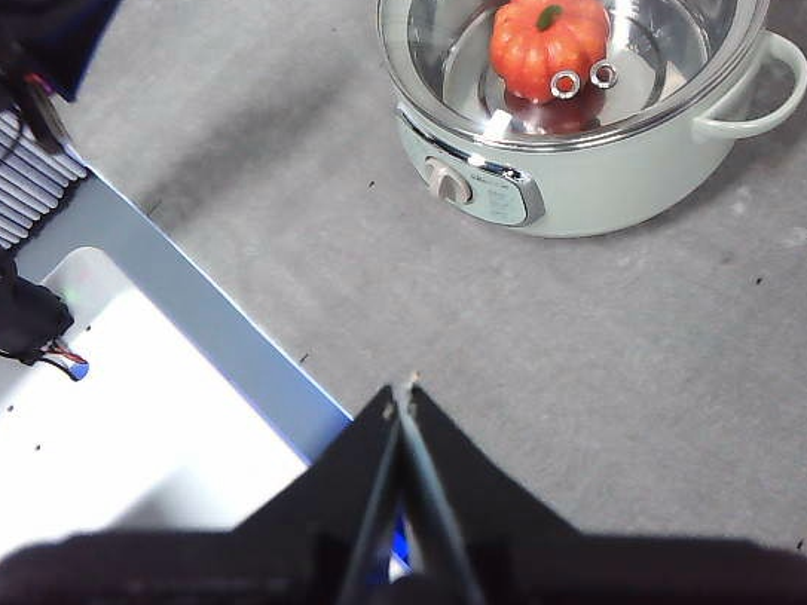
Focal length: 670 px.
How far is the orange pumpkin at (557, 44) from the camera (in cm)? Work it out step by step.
True span: about 7.7 cm
Edge pixels: (491, 48), (606, 42)
Span in the image = sqrt((606 - 491)^2 + (48 - 42)^2) = 115 px
Distance from the camera = focal length * true span / span in the image = 670 * 7.7 / 115 = 44.9 cm
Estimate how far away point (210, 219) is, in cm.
59.5
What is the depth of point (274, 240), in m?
0.569
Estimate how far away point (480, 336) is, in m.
0.490
